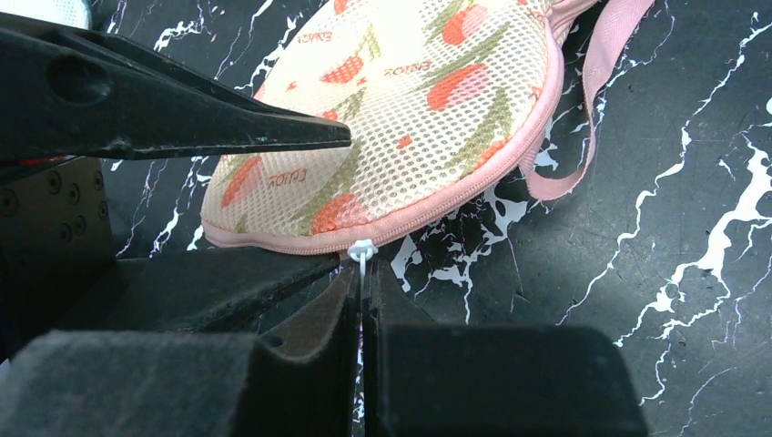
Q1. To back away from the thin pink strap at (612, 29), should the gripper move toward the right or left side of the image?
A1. left

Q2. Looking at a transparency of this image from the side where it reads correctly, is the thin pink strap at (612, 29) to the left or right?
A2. right

